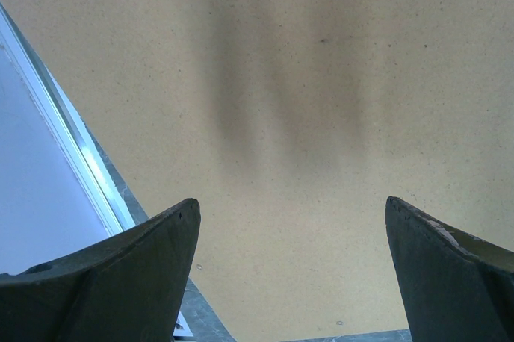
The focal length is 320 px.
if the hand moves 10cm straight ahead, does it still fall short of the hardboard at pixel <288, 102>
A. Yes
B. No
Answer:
B.
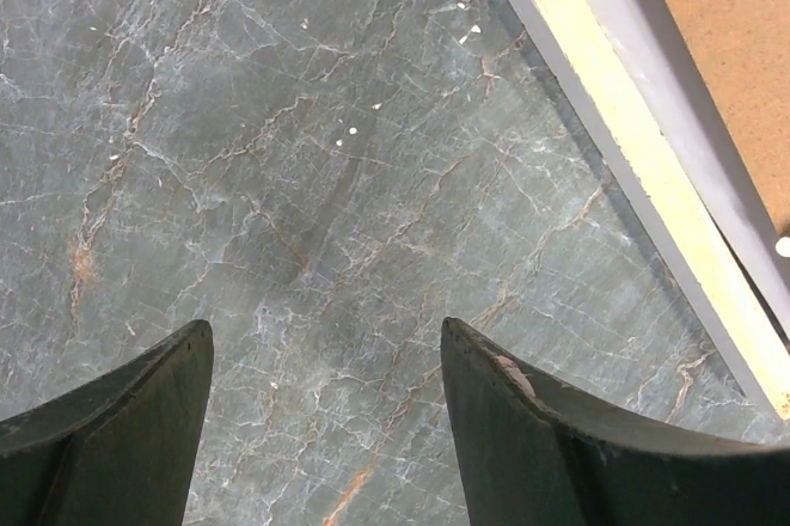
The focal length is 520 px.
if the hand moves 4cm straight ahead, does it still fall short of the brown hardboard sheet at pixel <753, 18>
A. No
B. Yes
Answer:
B.
